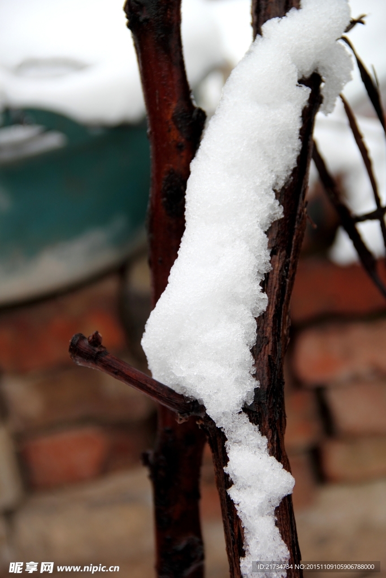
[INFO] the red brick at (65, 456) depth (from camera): 29 inches
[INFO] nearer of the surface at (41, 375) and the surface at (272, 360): The surface at (272, 360)
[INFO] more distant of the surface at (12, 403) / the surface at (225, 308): The surface at (12, 403)
